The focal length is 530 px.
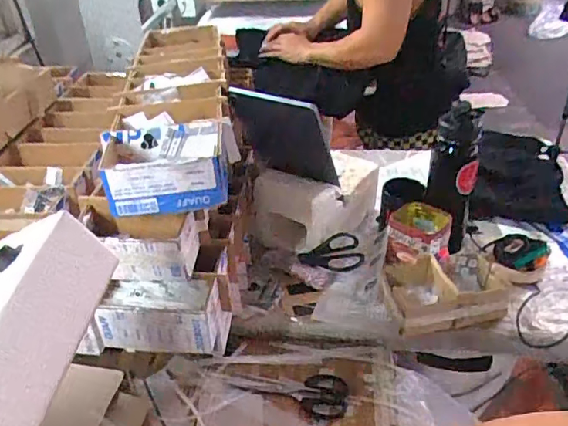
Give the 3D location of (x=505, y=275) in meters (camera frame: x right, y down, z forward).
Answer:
(0.364, 0.104, 0.887)

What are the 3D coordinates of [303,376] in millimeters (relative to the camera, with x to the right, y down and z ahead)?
(30, 249, 808)

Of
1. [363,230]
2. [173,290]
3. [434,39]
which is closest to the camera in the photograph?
[173,290]

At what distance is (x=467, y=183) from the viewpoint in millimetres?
907

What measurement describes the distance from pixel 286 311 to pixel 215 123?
332mm

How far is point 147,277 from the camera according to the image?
0.714m

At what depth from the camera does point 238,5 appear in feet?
6.631

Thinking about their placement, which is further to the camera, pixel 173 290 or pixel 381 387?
pixel 381 387

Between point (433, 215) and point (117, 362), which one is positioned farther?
point (433, 215)

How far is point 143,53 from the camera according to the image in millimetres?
1056

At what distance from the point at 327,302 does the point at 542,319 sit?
337 mm

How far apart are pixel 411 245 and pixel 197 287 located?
390mm

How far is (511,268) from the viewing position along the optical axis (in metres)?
0.912

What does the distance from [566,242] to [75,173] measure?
2.885ft

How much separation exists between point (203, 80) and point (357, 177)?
35.2 cm

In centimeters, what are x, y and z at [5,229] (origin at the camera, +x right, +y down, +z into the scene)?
(-39.5, 2.3, 73.8)

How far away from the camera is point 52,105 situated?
102.8cm

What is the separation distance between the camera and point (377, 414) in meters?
0.750

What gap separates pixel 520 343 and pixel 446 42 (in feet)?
3.112

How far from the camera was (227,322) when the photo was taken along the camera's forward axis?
0.770m

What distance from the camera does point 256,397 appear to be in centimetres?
77.2

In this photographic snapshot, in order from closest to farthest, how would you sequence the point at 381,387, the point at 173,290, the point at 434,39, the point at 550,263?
the point at 173,290 → the point at 381,387 → the point at 550,263 → the point at 434,39

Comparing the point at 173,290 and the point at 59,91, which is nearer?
the point at 173,290
